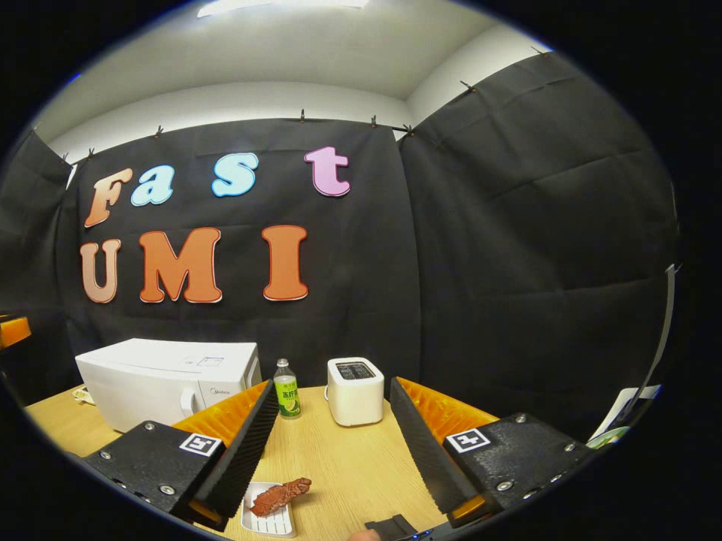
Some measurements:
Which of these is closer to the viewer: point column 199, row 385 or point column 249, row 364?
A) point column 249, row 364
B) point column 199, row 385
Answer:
B) point column 199, row 385
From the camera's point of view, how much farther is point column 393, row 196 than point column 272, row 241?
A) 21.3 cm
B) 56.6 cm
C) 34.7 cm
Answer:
A) 21.3 cm
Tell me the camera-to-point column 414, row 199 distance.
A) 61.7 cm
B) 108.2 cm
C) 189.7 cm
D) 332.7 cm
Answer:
B) 108.2 cm
